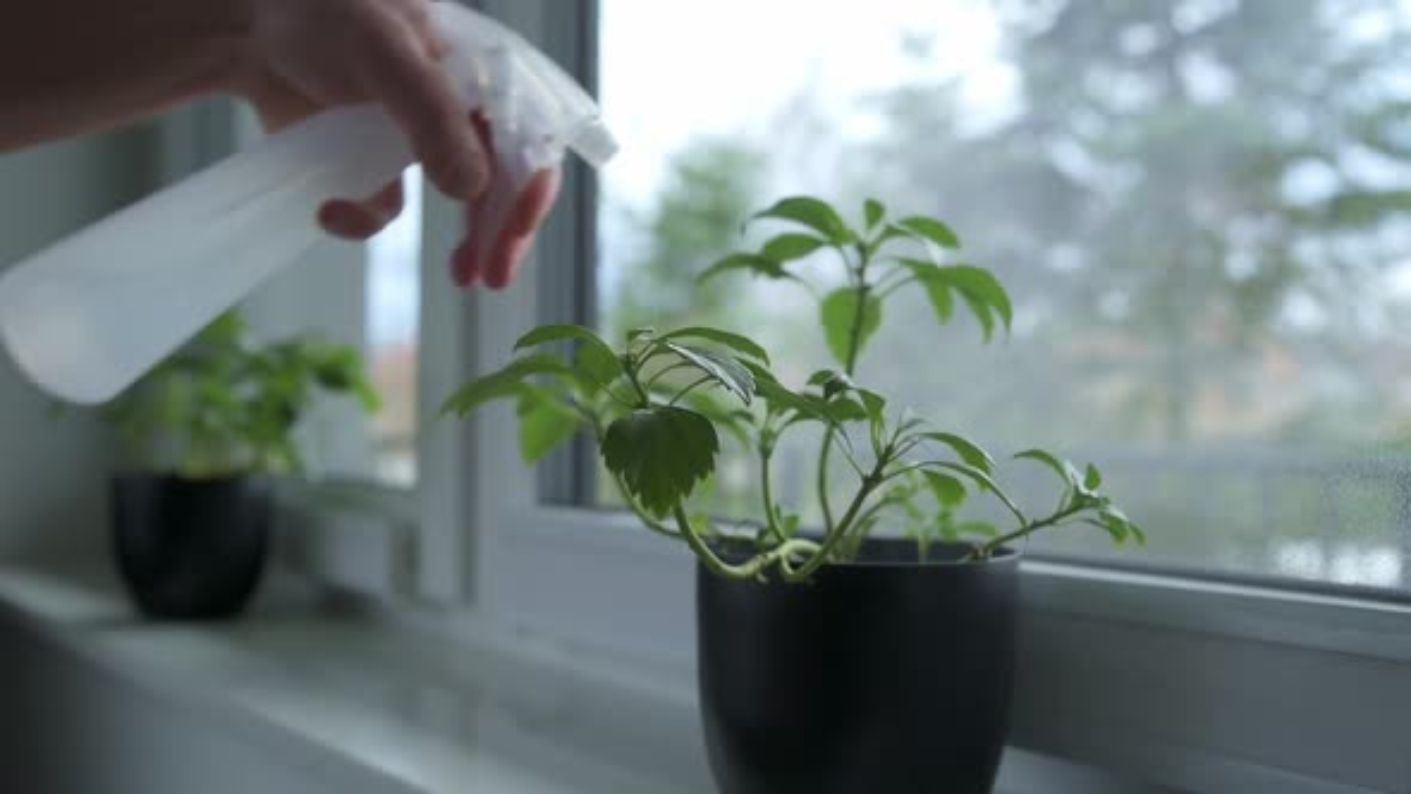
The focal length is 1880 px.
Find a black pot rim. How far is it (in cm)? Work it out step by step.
Position in the image: (900, 563)
Edges: (706, 541), (1022, 558)
Size in pixels = √((1022 - 706)² + (558 - 541)²) = 316 px
Actual size ≈ 12.7 cm
Distance = focal length × actual size / size in pixels = 1880 × 12.7 / 316 = 75.6 cm
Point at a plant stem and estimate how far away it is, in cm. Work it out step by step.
Position in the image: (850, 371)
Edges: (823, 534), (864, 257)
Size in pixels = √((864 - 823)² + (534 - 257)²) = 280 px
Actual size ≈ 12.0 cm
Distance = focal length × actual size / size in pixels = 1880 × 12.0 / 280 = 80.6 cm
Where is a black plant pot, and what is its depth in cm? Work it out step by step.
Position in the image: (190, 544)
Edges: (113, 532), (266, 553)
Size in pixels = √((266 - 113)² + (553 - 532)²) = 154 px
Actual size ≈ 10.1 cm
Distance = focal length × actual size / size in pixels = 1880 × 10.1 / 154 = 123.3 cm
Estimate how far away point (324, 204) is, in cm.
78.5
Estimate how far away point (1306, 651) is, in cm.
74.0
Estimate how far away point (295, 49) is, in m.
0.783
